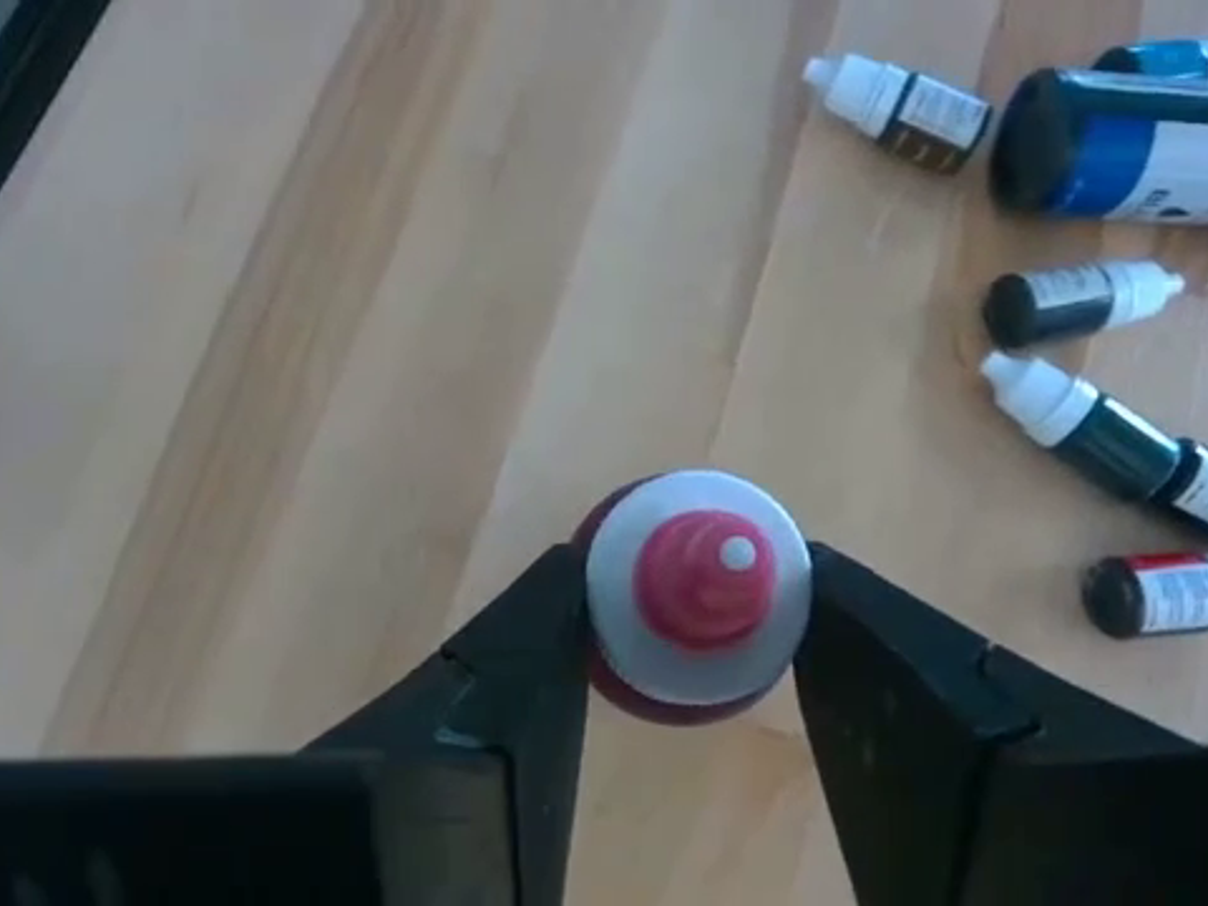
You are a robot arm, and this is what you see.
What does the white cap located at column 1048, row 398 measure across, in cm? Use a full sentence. The white cap located at column 1048, row 398 measures 1.5 centimetres across.
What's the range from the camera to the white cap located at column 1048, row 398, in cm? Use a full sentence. The distance from the camera to the white cap located at column 1048, row 398 is 19.5 centimetres.
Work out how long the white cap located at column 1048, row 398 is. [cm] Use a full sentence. The overall length of the white cap located at column 1048, row 398 works out to 2.3 centimetres.
